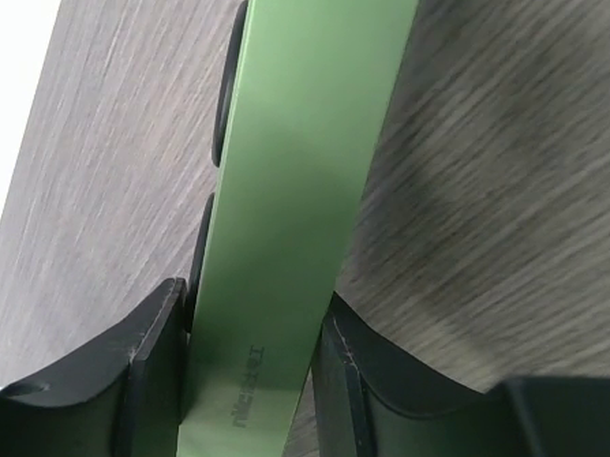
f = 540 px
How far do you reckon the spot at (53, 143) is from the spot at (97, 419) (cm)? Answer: approximately 28.5 cm
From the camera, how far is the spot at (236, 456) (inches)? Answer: approximately 5.2 in
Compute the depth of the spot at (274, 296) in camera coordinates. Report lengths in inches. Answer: approximately 4.5 in
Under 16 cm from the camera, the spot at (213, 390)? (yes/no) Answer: yes
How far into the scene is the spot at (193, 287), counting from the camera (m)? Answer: approximately 0.127 m
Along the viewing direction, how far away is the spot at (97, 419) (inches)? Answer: approximately 2.3 in
